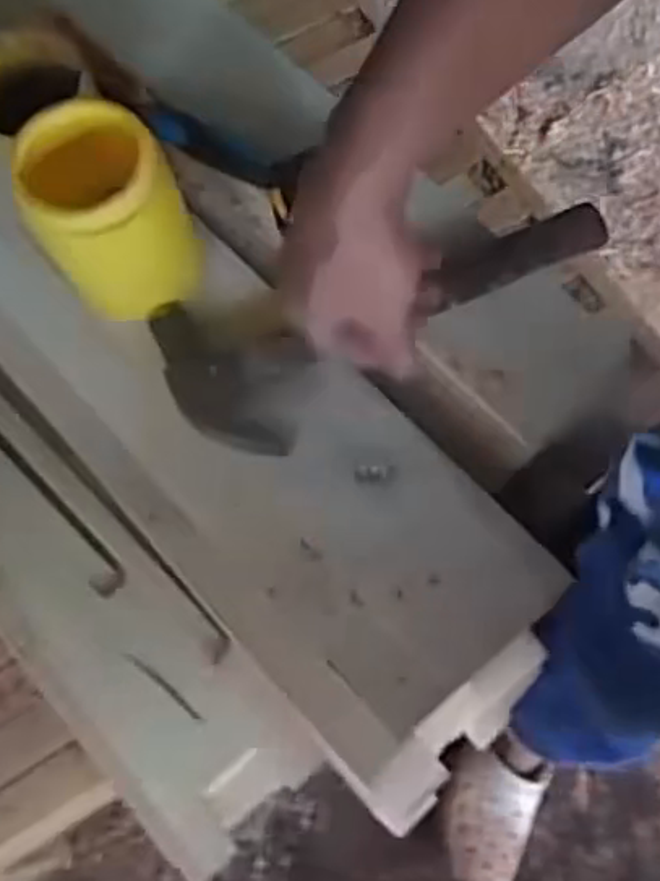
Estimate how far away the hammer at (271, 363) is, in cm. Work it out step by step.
Opposite edges: (158, 352), (608, 240)
Real span across the line of sight ≈ 33.1 cm
Apparent span = √((608 - 158)² + (352 - 240)²) = 464 px
Focal length ≈ 930 px
Distance = focal length × real span / apparent span = 930 × 33.1 / 464 = 66.3 cm
